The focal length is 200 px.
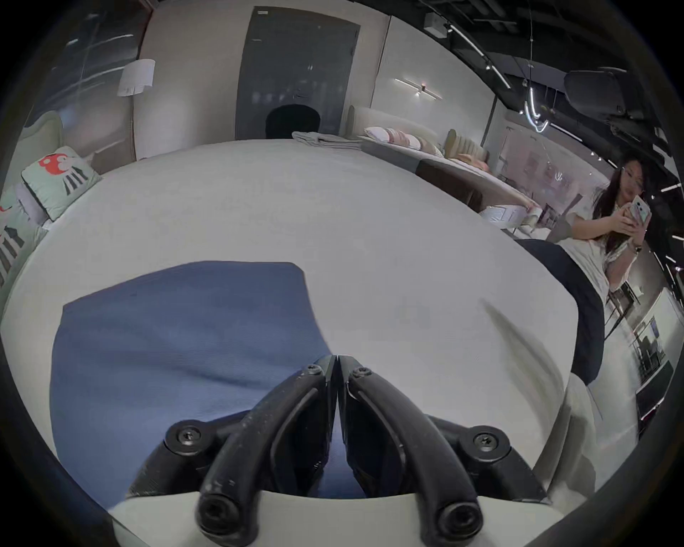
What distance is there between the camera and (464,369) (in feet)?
0.475

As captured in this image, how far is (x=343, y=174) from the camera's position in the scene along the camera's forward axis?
1.611 feet

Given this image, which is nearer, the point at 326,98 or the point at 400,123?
the point at 326,98

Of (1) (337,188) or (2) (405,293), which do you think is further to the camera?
(1) (337,188)

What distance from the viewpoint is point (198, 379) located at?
10.3cm

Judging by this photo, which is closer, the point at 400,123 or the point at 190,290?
the point at 190,290

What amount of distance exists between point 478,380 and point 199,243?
32.6cm

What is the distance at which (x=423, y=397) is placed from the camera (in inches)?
4.89

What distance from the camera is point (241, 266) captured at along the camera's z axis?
0.184 m

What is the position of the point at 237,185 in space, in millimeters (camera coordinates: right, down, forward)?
(-208, -174, 344)

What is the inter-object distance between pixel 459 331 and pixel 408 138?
3.133 m

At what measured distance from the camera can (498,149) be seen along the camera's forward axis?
3801 mm

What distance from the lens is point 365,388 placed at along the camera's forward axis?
0.072 m

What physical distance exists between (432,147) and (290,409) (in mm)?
3630

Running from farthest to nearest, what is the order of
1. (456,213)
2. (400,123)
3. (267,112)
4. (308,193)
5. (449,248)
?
(400,123) > (267,112) > (456,213) > (308,193) > (449,248)

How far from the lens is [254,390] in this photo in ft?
0.363

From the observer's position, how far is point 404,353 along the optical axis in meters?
0.150

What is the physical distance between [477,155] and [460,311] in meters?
5.429

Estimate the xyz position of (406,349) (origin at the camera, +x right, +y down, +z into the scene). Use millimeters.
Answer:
(53, 63, 154)

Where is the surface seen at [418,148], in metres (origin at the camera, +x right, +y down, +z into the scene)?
(1.128, -1.857, 2.511)

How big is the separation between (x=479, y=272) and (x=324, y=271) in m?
0.235

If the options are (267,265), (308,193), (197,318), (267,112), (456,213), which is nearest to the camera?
(197,318)

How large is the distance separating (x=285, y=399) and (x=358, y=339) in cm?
9.5
